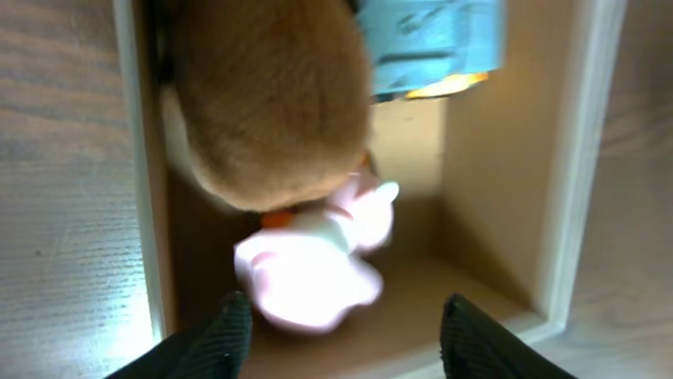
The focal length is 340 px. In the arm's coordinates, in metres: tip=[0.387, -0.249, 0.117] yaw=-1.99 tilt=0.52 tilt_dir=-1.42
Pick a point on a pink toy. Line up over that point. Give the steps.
Pink toy: at (314, 262)
Where the gripper would land: (277, 245)
Gap right in the image ≈ 0.016 m
Gap up in the image ≈ -0.009 m
Image right, in the arm's axes = (cos(yaw), sin(yaw)) = (cos(-1.99), sin(-1.99)) = (-0.407, -0.913)
Image up, in the arm's axes = (-sin(yaw), cos(yaw)) = (0.913, -0.407)
Move = gap right · image right + gap up · image up = 0.016 · (-0.407, -0.913) + (-0.009) · (0.913, -0.407) = (-0.015, -0.011) m
Goal = tip + move = (0.387, -0.249) + (-0.015, -0.011) = (0.372, -0.260) m
Length of the move = √((-0.015)² + (-0.011)²) = 0.019 m
Lined up to begin with (within 0.02 m)? 0.019 < 0.02, so yes
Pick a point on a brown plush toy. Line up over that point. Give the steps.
Brown plush toy: at (274, 105)
Where the gripper would land: (277, 245)
Gap right in the image ≈ -0.005 m
Gap up in the image ≈ 0.057 m
Image right, in the arm's axes = (cos(yaw), sin(yaw)) = (cos(-1.99), sin(-1.99)) = (-0.407, -0.913)
Image up, in the arm's axes = (-sin(yaw), cos(yaw)) = (0.913, -0.407)
Move = gap right · image right + gap up · image up = -0.005 · (-0.407, -0.913) + 0.057 · (0.913, -0.407) = (0.054, -0.019) m
Goal = tip + move = (0.387, -0.249) + (0.054, -0.019) = (0.441, -0.268) m
Length of the move = √(0.054² + (-0.019)²) = 0.057 m
Lined up to begin with (within 0.02 m)? 0.057 ≥ 0.02, so no
